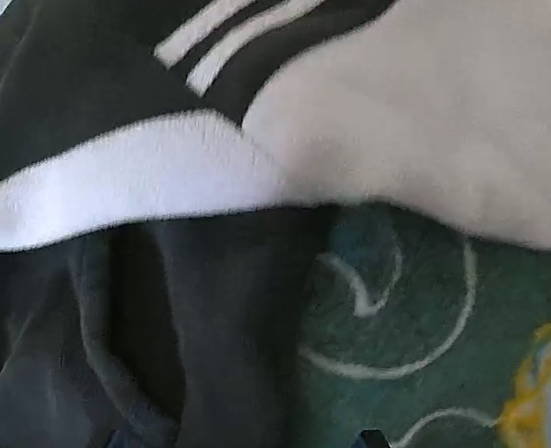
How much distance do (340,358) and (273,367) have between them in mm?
23

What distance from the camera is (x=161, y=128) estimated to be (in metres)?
0.15

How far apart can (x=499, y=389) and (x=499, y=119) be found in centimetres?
8.9

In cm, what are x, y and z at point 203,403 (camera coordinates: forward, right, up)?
(16.0, -2.5, -6.4)

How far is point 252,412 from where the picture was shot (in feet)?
0.51

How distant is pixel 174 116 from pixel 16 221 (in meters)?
0.08

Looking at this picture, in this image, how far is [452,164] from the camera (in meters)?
0.15

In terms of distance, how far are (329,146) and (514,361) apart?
0.09m

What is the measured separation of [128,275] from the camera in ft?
0.62

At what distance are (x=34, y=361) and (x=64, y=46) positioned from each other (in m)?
0.14

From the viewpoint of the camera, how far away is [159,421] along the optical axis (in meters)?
0.16

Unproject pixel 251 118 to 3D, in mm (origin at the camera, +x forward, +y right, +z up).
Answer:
(146, -7, 33)

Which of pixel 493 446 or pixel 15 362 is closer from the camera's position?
pixel 493 446

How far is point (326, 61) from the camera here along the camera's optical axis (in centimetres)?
14.9

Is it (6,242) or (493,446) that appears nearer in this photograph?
(493,446)

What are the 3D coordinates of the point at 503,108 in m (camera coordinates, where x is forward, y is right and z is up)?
(0.149, 0.078, 0.042)

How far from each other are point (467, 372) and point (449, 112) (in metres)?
0.09

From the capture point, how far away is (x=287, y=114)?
14.4cm

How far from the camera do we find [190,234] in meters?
0.18

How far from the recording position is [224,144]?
149mm
